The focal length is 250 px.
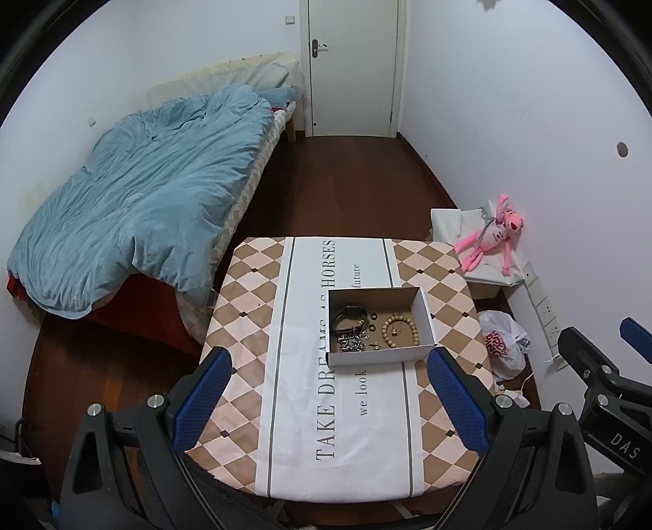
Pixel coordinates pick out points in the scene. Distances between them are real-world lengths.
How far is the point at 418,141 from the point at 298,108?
3.879 ft

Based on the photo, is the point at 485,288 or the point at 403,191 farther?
the point at 403,191

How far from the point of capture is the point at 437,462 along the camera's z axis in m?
0.30

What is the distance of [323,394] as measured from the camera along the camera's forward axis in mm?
389

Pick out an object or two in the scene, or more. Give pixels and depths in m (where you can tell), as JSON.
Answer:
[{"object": "checkered cloth", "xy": [245, 326], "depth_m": 0.470}, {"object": "wooden bead bracelet", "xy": [398, 328]}, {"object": "silver chain", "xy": [351, 343]}, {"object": "pink plush toy", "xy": [493, 241], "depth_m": 0.875}, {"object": "shut door", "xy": [351, 69], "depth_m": 1.714}, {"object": "white plastic bag", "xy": [501, 343], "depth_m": 0.689}]

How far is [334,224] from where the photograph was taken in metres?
1.36

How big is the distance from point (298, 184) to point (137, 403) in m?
1.60

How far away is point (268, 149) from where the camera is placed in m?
1.11

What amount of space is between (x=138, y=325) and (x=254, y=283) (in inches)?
19.51

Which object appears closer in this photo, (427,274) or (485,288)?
(427,274)

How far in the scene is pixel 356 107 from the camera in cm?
203.2

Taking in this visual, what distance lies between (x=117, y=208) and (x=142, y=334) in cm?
45.4

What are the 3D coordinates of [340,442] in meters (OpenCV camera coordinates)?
(0.021, 0.265, 0.336)

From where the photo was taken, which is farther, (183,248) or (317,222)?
(317,222)

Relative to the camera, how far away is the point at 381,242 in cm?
61.9

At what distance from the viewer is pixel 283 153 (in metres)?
2.01

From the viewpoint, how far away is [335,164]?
1854 mm

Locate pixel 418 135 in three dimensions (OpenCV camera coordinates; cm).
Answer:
(77.3, -120.6, 178.0)
